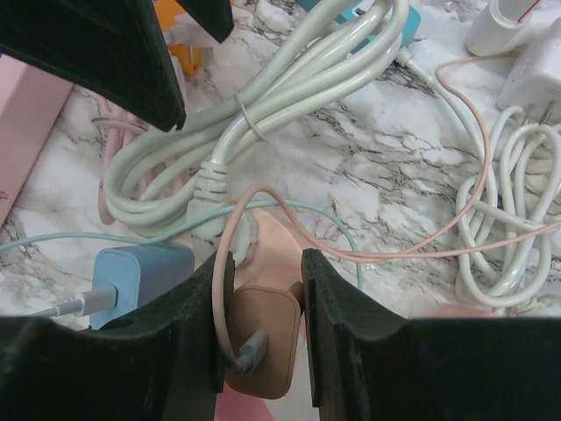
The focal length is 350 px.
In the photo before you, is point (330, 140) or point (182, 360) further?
point (330, 140)

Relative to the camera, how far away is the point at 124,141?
259mm

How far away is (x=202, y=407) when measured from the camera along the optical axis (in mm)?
89

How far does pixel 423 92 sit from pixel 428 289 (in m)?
0.171

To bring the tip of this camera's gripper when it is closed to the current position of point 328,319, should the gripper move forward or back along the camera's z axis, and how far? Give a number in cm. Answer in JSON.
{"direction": "back", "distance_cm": 7.0}

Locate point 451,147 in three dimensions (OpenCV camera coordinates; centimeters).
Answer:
(14.6, -5.6, 29.5)

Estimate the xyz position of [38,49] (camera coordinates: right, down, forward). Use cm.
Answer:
(-7.6, -5.1, 10.6)

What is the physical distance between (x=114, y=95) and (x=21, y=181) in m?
0.232

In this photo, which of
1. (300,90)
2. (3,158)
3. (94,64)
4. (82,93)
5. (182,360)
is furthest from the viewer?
(82,93)

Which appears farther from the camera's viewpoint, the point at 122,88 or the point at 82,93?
the point at 82,93

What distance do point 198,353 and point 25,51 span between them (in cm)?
10.4

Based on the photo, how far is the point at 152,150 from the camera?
0.173 meters

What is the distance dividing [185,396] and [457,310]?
0.788 ft

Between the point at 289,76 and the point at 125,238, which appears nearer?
the point at 289,76

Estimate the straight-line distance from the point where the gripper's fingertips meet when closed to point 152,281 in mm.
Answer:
58

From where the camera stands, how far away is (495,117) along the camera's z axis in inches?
11.78

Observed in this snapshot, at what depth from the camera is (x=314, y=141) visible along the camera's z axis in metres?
0.297

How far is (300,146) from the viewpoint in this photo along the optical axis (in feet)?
0.972

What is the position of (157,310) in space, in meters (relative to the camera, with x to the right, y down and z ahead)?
(-0.030, 0.024, 0.082)

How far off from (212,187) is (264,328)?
6.5 cm

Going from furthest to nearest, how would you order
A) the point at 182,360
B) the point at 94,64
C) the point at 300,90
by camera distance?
1. the point at 300,90
2. the point at 94,64
3. the point at 182,360

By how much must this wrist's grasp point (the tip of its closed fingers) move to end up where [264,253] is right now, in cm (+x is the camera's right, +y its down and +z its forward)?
(-0.3, 0.1, 2.2)

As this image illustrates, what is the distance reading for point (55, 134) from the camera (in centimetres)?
30.0

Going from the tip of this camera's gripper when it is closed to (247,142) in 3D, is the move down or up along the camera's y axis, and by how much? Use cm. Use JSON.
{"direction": "up", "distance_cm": 5.1}

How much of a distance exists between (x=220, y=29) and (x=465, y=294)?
0.813ft

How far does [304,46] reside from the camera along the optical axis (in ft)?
0.495

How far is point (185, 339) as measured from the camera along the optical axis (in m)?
0.073
